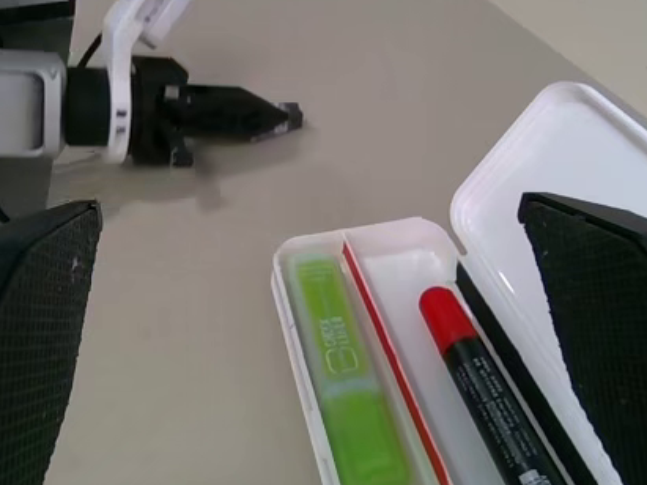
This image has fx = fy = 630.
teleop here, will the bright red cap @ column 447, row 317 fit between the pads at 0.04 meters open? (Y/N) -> Y
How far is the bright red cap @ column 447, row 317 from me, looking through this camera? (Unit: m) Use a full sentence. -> The camera is separated from the bright red cap @ column 447, row 317 by 0.266 meters.
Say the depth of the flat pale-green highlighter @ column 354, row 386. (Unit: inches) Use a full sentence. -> The distance from the camera to the flat pale-green highlighter @ column 354, row 386 is 9.7 inches.
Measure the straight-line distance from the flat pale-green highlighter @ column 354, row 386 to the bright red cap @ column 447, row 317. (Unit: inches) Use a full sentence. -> distance from the flat pale-green highlighter @ column 354, row 386 to the bright red cap @ column 447, row 317 is roughly 2.1 inches
